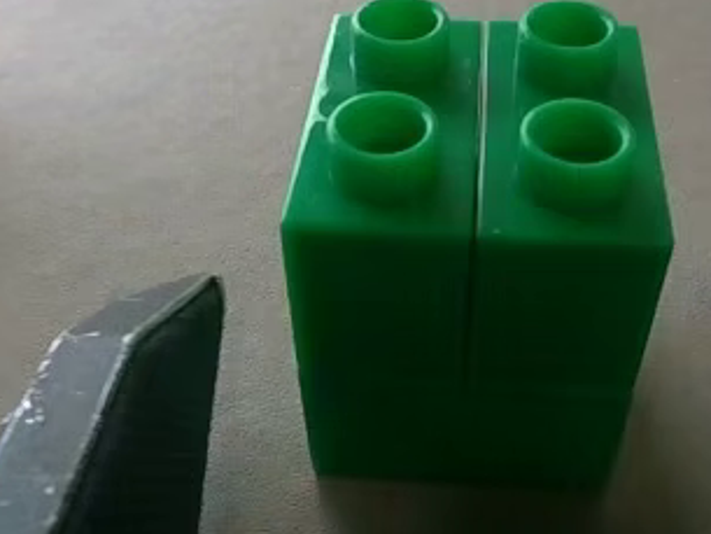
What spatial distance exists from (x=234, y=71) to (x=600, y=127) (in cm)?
8.7

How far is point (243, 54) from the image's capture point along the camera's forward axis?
6.20 inches

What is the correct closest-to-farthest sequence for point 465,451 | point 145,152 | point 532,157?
point 532,157 < point 465,451 < point 145,152

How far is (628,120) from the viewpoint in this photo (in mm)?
85

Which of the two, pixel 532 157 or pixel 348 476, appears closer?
pixel 532 157

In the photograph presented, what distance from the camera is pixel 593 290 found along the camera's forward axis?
0.079m

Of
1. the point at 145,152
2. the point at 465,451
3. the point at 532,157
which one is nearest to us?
the point at 532,157

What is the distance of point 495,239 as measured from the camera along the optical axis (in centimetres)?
7.7

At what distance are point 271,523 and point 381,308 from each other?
2.8 centimetres

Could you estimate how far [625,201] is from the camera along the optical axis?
0.078 m

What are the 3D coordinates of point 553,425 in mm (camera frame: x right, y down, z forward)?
(20, 16, 93)

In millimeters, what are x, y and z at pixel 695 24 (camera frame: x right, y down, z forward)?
(58, -42, 155)

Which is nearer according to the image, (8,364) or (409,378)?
(409,378)

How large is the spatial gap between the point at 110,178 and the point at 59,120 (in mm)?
19

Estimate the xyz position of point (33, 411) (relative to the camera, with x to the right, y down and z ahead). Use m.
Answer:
(-0.026, 0.012, 0.076)

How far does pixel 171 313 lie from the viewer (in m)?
0.094

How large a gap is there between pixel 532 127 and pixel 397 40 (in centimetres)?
2.4

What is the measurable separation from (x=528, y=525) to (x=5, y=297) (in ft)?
0.234

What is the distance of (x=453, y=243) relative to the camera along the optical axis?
78mm

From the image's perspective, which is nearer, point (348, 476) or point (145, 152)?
point (348, 476)

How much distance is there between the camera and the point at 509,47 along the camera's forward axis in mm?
95

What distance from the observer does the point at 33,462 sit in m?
0.070

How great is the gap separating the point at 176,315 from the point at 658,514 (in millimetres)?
53
